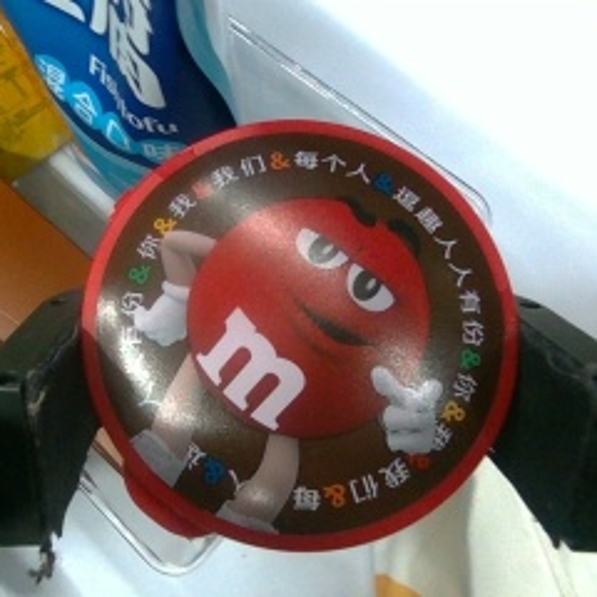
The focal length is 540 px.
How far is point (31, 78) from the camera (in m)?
0.23
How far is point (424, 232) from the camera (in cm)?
8.2
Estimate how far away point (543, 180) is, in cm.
25.9
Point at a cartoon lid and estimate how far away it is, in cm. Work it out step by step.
Location: (299, 317)
Endpoints: (85, 335), (516, 335)
Size in pixels = 516 − 85 = 431 px
Real size ≈ 6.5 cm
Depth = focal length × real size ÷ size in pixels = 540 × 6.5 ÷ 431 = 8.1 cm
